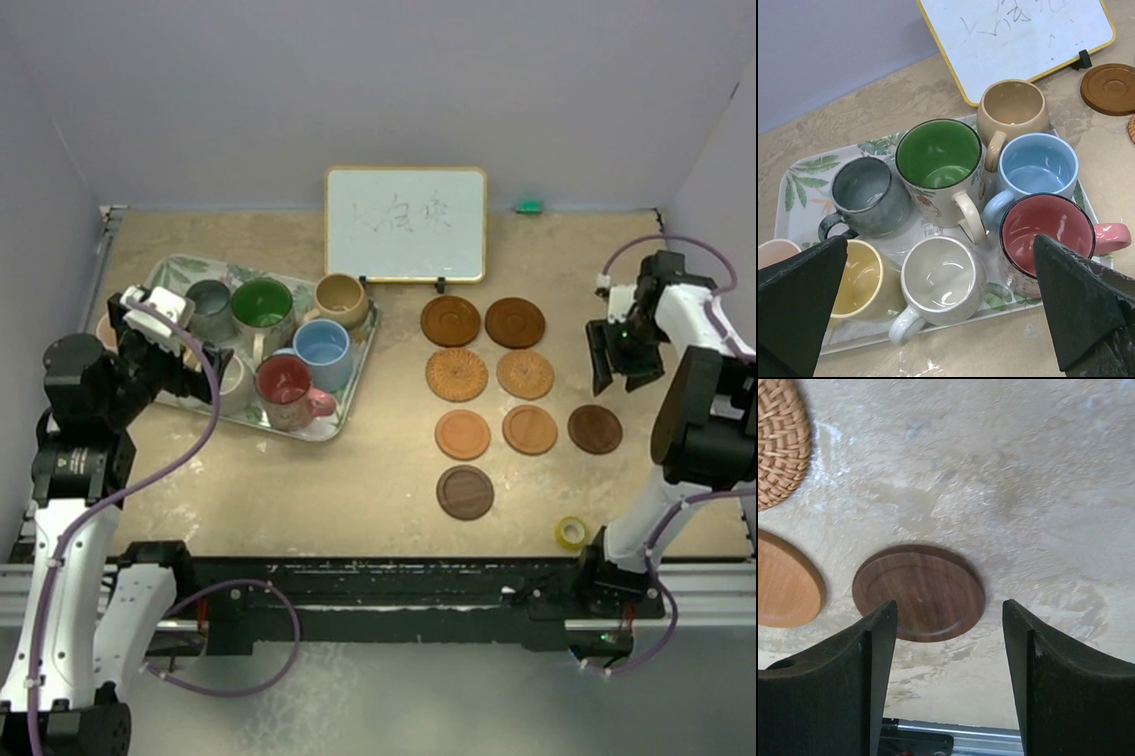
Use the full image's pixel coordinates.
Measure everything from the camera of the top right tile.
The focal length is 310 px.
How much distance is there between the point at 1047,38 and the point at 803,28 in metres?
0.407

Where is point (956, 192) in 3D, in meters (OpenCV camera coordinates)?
(0.011, 0.004, 0.340)

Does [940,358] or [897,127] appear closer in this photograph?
[940,358]

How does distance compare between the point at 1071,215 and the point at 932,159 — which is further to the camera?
the point at 932,159

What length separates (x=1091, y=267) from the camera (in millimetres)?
99

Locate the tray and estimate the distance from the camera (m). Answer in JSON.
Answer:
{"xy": [803, 169], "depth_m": 0.523}

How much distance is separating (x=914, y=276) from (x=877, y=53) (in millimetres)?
450

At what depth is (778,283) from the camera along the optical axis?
9.2 cm

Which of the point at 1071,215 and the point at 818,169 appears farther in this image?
the point at 818,169

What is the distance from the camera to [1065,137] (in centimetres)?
47.4

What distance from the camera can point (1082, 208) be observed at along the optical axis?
0.405 metres

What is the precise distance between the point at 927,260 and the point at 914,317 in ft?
0.236

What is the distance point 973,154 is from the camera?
0.385 m

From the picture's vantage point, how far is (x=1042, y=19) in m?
0.510

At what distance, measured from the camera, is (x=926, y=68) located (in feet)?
1.998

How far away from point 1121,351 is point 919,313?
0.859 ft

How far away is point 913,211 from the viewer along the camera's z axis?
44.7cm

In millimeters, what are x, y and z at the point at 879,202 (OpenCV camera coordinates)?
(-79, 16, 362)
